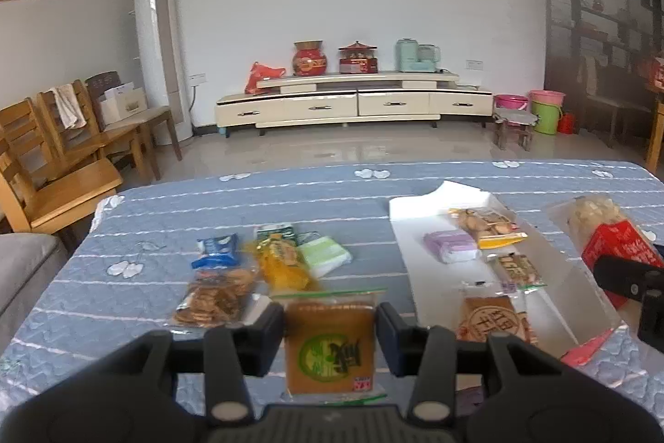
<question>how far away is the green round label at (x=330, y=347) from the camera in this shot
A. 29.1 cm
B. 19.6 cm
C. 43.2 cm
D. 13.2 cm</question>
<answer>D</answer>
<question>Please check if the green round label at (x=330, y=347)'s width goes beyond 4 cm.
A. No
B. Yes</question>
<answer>A</answer>
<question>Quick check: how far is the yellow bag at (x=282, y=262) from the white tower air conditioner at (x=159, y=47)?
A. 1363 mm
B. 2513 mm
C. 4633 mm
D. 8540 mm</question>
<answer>B</answer>
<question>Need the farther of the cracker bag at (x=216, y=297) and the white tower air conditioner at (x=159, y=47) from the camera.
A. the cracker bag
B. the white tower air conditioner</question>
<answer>B</answer>
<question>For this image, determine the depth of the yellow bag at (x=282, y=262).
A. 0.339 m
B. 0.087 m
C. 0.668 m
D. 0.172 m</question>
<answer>A</answer>
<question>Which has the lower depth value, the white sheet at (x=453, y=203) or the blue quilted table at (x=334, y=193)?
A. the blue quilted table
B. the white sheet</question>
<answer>B</answer>
